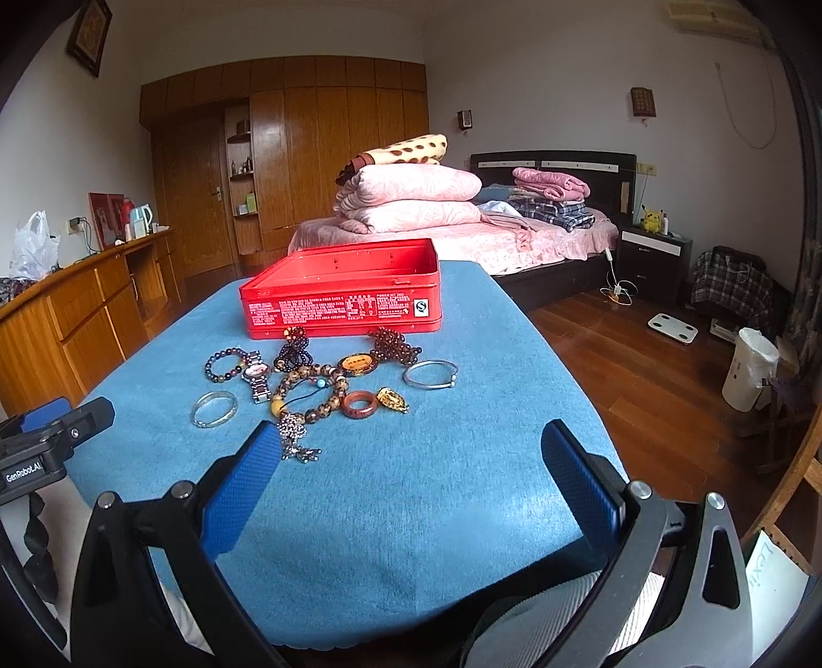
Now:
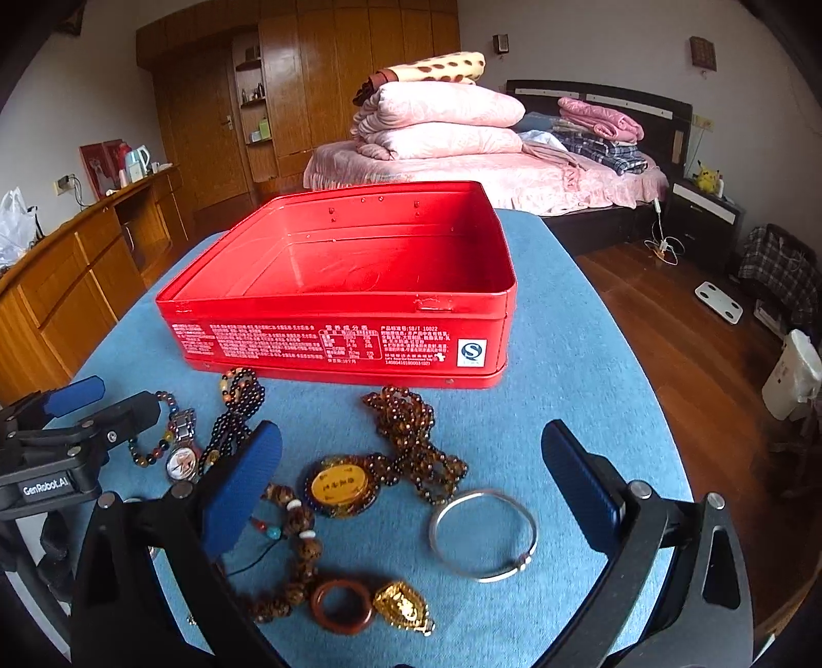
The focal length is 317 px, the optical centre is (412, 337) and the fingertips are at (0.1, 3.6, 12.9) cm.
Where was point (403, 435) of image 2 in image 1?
[389, 340]
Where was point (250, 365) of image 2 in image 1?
[300, 326]
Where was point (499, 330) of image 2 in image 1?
[433, 293]
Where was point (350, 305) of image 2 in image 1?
[362, 283]
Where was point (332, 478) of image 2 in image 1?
[353, 360]
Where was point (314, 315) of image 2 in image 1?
[342, 290]
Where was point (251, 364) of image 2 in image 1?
[300, 325]
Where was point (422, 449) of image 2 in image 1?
[398, 345]
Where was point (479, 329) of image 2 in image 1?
[423, 293]
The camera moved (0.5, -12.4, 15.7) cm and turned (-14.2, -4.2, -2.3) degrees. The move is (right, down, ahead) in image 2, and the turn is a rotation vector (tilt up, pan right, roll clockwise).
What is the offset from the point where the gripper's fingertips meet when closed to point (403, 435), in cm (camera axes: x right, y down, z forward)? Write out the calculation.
Same point in image 1: (389, 340)
Lens distortion: small
With the camera's turn undone = (389, 340) rotated by (14.2, 4.2, 2.3) degrees = (414, 260)
Shift in y = 260 - 435 = -175 px
Pixels from centre = 260 - 337 = -77 px
Depth = (focal length * move down - pixels from centre * move ahead) / shift = (317 * (-12.4) - (-77) * 15.7) / (-175) = (-3930.8 - (-1208.9)) / (-175) = -2721.9 / (-175) = 15.6 cm
Right of the camera = (x - centre x) * depth / focal length = (403 - 412) * 15.6 / 317 = -0.4 cm
Down from the camera = (y - centre y) * depth / focal length = (435 - 337) * 15.6 / 317 = 4.8 cm
Offset = (right, down, depth) - fingertips = (-0.4, 4.8, 15.6) - (0.1, 3.6, 12.9) = (-0.5, 1.2, 2.7) cm
Between the fingers? no
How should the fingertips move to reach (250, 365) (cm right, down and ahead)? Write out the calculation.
Same point in image 1: (300, 326)
Lens distortion: significant, but it mostly cancels in the depth
With the camera's turn undone = (300, 326) rotated by (14.2, 4.2, 2.3) degrees = (324, 242)
Shift in y = 242 - 365 = -123 px
Pixels from centre = 242 - 337 = -95 px
Depth = (focal length * move down - pixels from centre * move ahead) / shift = (317 * (-12.4) - (-95) * 15.7) / (-123) = (-3930.8 - (-1491.5)) / (-123) = -2439.3 / (-123) = 19.8 cm
Right of the camera: about -11.2 cm
Down from the camera: about 1.9 cm
Offset = (right, down, depth) - fingertips = (-11.2, 1.9, 19.8) - (0.1, 3.6, 12.9) = (-11.3, -1.7, 6.9) cm
Between the fingers? no
